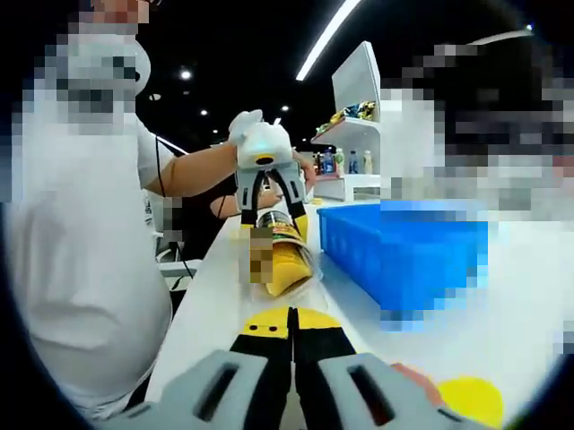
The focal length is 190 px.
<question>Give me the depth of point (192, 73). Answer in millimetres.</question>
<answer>2082</answer>
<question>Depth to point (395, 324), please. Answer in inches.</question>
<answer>5.0</answer>
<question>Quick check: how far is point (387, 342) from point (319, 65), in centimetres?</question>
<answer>347.5</answer>
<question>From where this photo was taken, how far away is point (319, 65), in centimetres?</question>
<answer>238.5</answer>
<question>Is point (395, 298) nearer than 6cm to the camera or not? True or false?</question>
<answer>False</answer>
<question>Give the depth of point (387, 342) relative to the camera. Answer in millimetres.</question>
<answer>110</answer>
